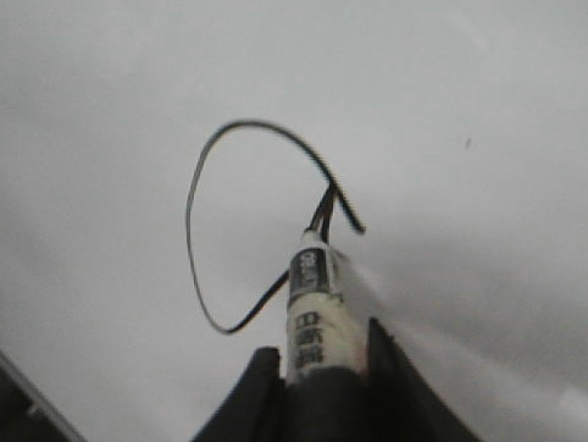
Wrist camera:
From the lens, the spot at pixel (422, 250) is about 173 mm away.
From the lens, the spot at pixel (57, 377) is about 418 mm away.
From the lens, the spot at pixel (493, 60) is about 140 mm away.
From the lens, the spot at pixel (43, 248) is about 358 mm away.
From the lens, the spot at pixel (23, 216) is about 361 mm away.
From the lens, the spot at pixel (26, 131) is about 320 mm away.
